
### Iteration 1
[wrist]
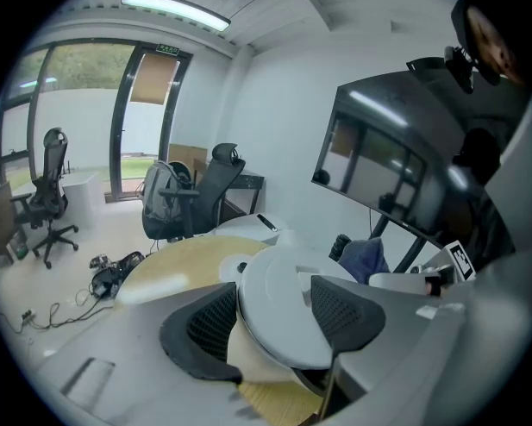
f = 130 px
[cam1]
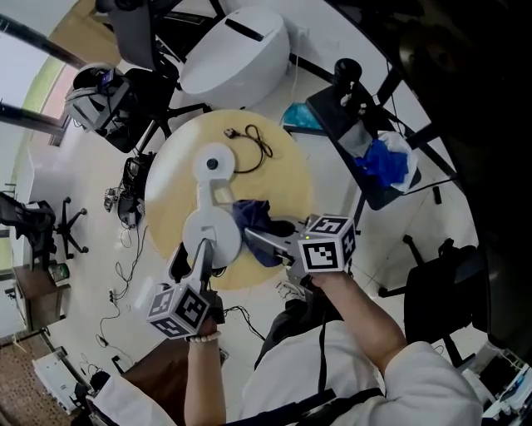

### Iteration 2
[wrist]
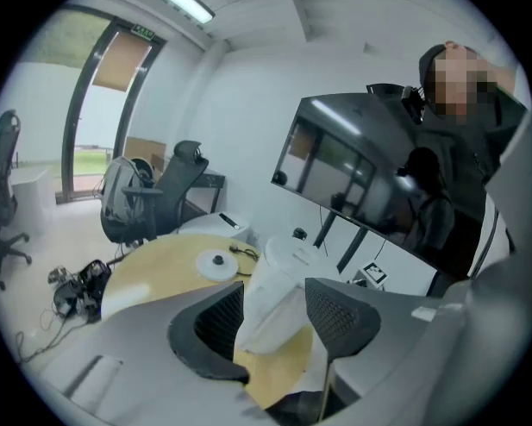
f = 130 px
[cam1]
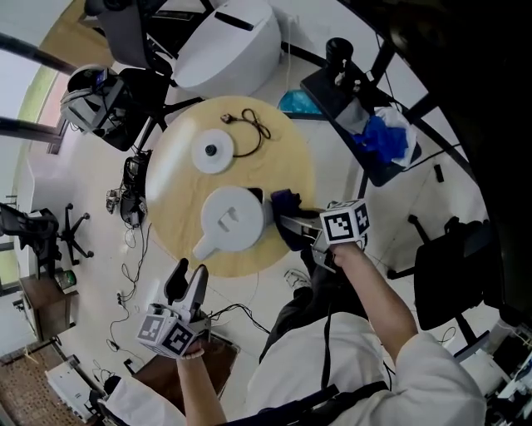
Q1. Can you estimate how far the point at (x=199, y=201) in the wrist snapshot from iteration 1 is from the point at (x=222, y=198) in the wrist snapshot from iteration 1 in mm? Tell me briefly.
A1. About 224 mm.

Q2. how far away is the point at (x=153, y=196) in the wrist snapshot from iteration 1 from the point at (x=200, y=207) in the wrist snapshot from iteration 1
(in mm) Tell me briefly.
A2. ~411 mm

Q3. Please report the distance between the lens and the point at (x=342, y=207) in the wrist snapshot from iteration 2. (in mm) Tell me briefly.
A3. The camera is 597 mm from the point at (x=342, y=207) in the wrist snapshot from iteration 2.

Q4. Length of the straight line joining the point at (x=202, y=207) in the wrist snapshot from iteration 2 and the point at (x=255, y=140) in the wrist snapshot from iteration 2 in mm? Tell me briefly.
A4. Approximately 1039 mm.

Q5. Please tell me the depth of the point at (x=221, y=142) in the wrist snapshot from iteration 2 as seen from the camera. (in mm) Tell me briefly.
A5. Somewhere near 1382 mm.

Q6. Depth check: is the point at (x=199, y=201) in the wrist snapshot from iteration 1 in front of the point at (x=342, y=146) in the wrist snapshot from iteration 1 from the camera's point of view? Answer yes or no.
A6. no

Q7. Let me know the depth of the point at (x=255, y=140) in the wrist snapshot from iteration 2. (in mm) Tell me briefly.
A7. Roughly 1201 mm.

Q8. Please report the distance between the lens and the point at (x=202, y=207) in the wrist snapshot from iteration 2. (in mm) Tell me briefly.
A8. Depth: 1572 mm.

